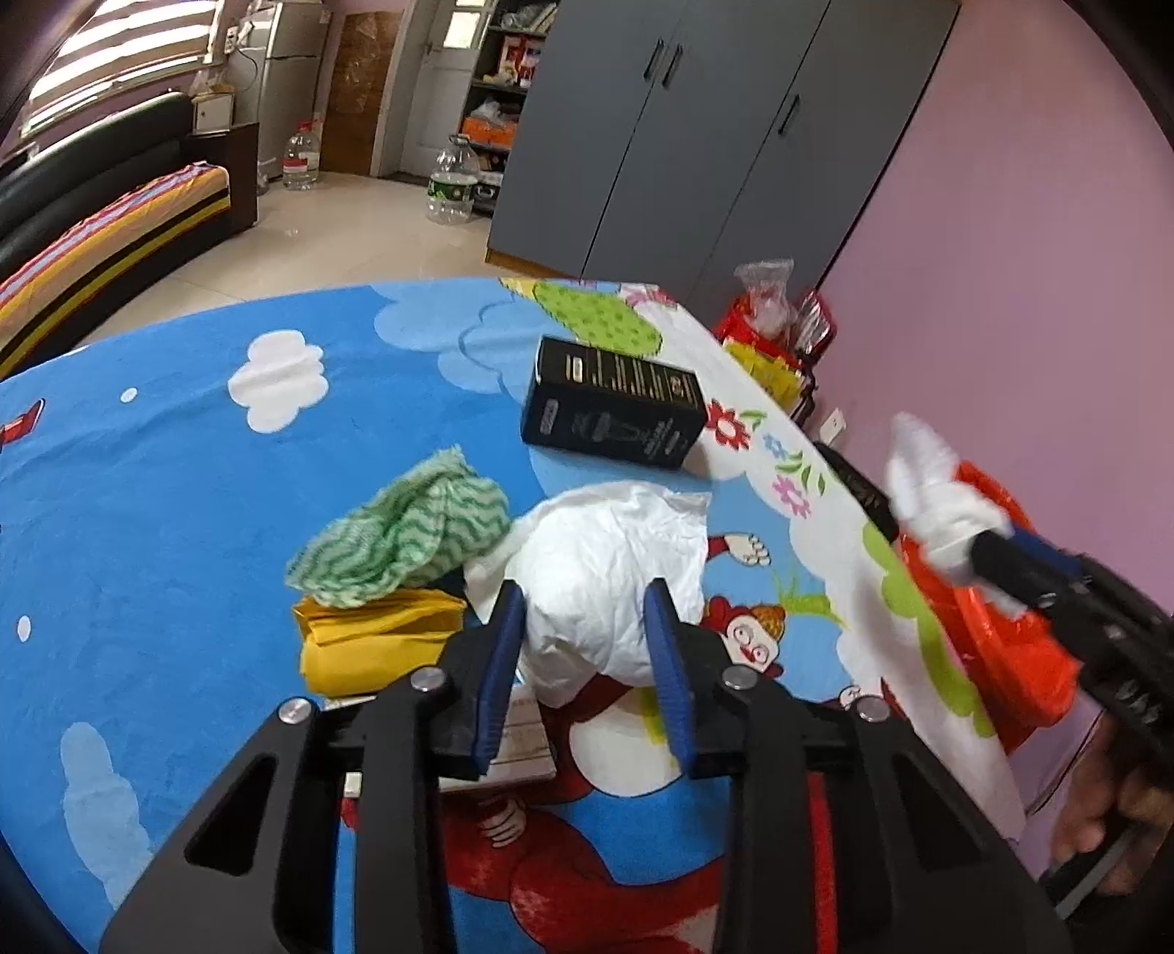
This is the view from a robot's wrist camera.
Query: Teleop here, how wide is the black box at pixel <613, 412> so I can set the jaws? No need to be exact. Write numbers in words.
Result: five centimetres
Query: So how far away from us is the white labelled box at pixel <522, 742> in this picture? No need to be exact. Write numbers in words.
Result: twelve centimetres
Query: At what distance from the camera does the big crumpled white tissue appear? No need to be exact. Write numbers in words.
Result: twelve centimetres
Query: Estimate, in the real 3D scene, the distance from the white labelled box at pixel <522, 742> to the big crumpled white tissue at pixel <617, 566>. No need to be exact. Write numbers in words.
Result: six centimetres
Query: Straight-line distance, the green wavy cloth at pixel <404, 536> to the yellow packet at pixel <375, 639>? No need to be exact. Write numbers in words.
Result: three centimetres
